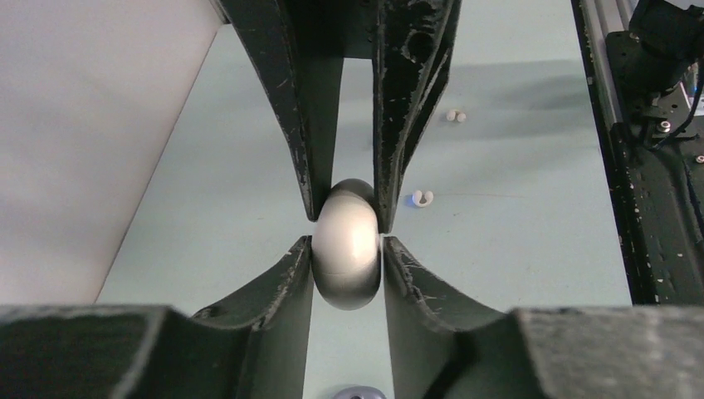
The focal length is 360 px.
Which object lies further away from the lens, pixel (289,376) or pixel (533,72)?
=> pixel (533,72)
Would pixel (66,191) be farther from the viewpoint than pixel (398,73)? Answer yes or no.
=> Yes
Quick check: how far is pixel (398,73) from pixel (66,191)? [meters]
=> 0.568
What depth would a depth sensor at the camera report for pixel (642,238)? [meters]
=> 0.404
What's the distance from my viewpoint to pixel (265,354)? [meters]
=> 0.068
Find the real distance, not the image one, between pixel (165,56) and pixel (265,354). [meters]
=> 0.744
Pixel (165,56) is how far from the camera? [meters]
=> 0.662
